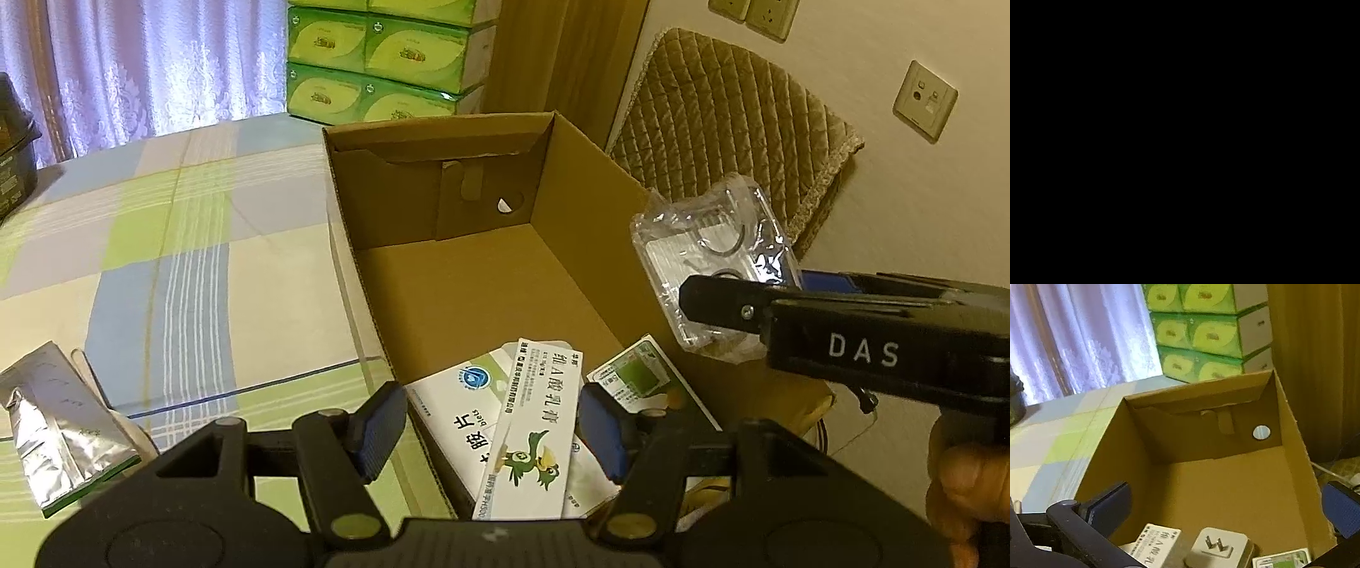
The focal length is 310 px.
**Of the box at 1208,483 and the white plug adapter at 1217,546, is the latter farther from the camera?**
No

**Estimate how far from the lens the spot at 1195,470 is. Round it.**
46 cm

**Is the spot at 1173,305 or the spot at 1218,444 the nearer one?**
The spot at 1218,444

